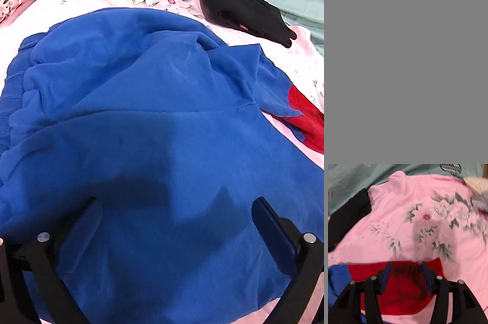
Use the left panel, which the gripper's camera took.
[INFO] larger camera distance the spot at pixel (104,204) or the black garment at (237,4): The black garment at (237,4).
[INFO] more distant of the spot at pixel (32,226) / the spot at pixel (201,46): The spot at pixel (201,46).
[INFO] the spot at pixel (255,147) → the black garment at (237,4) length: 273 millimeters.
